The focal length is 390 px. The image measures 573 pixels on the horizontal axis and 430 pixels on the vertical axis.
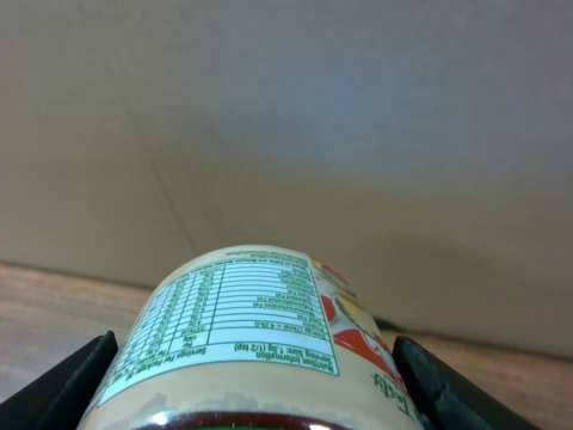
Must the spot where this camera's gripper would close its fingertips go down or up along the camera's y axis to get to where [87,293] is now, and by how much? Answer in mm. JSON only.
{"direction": "down", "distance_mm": 29}

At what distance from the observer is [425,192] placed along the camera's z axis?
0.158 m

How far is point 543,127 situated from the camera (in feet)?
0.415

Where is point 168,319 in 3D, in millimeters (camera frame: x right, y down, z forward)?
(-23, 21, 75)

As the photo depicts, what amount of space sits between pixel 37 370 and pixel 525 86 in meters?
0.321

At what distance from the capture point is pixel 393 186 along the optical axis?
0.524ft

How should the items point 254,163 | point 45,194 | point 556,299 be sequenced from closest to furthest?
point 254,163
point 556,299
point 45,194

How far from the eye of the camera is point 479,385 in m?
0.228

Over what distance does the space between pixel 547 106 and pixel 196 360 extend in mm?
123

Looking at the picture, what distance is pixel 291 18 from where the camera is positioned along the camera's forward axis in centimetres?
11.7

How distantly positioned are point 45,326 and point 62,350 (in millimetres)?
30

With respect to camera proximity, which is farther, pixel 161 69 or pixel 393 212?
pixel 393 212

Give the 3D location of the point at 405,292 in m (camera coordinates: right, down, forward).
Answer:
(0.064, 0.042, 0.216)

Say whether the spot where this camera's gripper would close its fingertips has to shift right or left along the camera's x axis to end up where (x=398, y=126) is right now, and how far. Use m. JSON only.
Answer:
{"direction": "right", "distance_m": 0.047}

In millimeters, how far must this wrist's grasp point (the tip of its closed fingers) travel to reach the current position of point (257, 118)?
90

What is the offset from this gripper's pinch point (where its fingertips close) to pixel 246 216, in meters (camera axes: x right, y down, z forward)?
(-0.013, -0.034, 0.104)

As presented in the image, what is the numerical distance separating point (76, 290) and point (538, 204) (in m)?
0.313

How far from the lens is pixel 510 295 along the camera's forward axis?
0.197 m

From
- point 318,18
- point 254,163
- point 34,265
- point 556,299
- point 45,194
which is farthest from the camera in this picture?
point 34,265

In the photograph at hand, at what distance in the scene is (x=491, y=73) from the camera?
11.7cm

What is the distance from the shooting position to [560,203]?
5.82 inches

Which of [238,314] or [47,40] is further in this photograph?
[47,40]

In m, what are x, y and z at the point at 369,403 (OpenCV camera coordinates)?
(0.013, 0.029, 0.062)

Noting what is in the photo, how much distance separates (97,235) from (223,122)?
0.152 metres

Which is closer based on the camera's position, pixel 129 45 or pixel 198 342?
pixel 198 342

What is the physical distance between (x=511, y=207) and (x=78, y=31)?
176 mm

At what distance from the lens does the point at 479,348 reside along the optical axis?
241 mm
